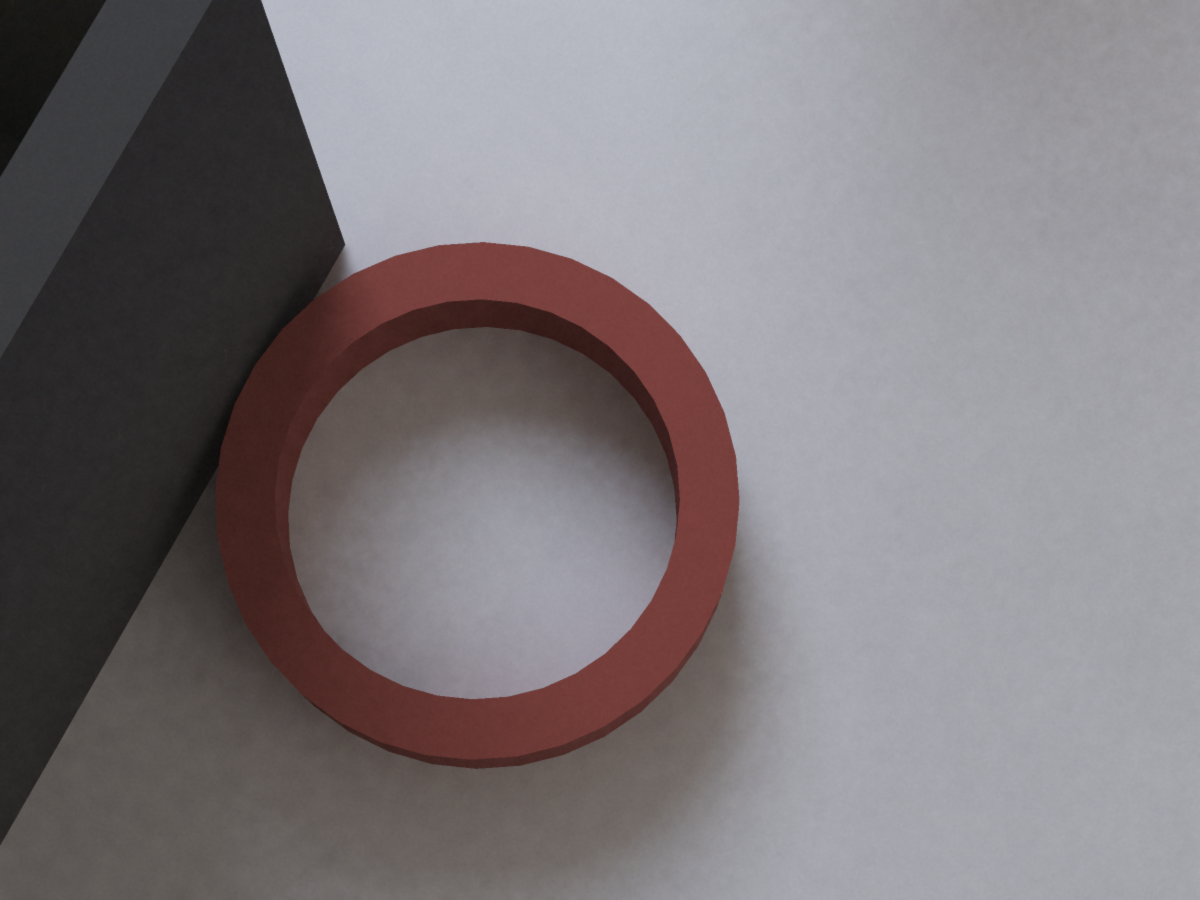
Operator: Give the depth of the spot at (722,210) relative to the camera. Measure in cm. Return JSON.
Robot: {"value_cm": 58.2}
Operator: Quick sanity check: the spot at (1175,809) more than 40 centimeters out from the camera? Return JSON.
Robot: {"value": true}
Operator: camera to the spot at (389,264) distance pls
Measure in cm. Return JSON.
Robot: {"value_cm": 55.5}
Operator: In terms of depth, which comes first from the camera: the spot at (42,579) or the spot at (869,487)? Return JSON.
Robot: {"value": "spot at (42,579)"}
